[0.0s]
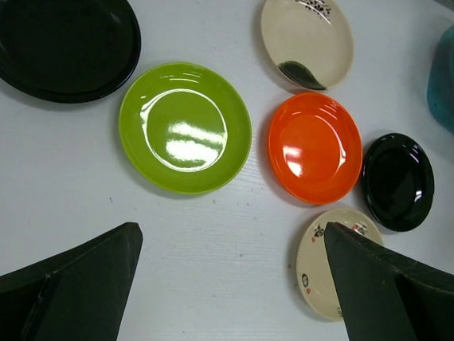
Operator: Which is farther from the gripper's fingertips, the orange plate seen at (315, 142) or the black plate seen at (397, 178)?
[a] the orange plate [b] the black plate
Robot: [b] the black plate
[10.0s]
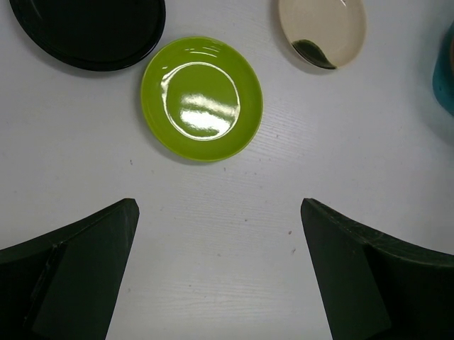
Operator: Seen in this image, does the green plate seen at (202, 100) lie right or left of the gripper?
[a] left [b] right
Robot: [a] left
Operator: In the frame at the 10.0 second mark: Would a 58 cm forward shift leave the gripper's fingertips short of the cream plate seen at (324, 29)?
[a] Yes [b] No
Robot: [b] No
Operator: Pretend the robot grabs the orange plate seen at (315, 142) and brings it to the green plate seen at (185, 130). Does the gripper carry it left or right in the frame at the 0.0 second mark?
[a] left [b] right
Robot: [a] left
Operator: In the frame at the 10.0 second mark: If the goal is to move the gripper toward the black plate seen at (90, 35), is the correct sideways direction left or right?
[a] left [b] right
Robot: [a] left
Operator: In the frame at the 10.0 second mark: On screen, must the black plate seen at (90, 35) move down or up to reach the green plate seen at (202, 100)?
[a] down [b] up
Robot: [a] down
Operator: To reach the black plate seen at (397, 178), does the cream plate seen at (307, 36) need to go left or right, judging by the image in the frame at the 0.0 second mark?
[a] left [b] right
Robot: [b] right
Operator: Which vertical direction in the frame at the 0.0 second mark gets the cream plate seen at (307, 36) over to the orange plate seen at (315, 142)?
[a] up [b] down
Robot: [b] down
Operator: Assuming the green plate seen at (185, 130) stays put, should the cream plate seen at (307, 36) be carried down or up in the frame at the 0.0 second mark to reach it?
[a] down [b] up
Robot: [a] down
